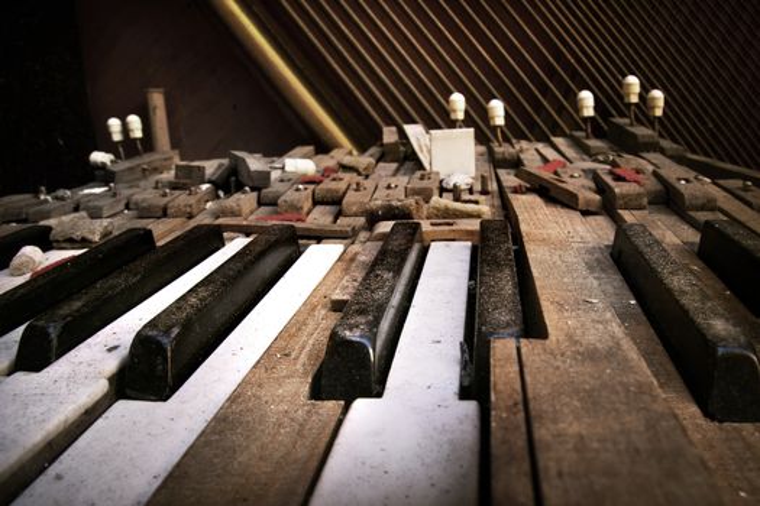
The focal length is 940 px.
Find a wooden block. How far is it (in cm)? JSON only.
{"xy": [297, 224], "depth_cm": 29.6}
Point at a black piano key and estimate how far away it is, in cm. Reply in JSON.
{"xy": [112, 298], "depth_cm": 22.1}
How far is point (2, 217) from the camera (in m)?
0.320
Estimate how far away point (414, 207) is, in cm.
29.0
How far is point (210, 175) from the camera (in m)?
0.363
